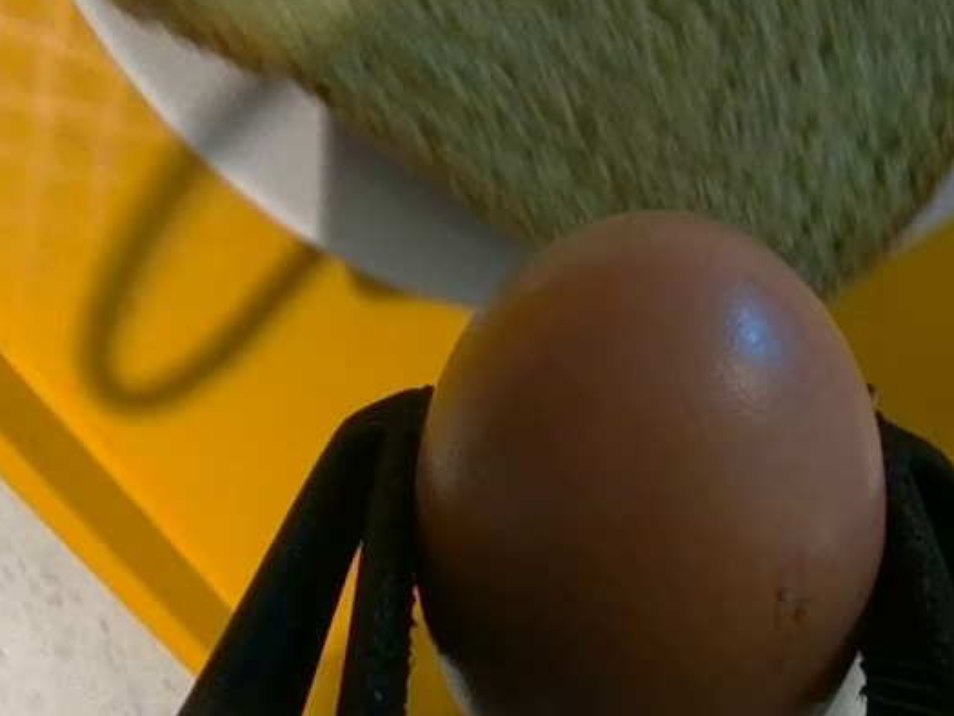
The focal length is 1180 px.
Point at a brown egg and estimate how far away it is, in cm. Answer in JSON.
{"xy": [653, 451], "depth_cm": 8.8}
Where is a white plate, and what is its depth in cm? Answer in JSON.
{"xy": [306, 166], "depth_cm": 20.2}
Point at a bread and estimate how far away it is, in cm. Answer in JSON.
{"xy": [620, 29], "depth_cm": 18.4}
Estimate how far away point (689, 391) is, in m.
0.089
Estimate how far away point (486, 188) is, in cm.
19.5
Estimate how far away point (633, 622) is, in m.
0.090
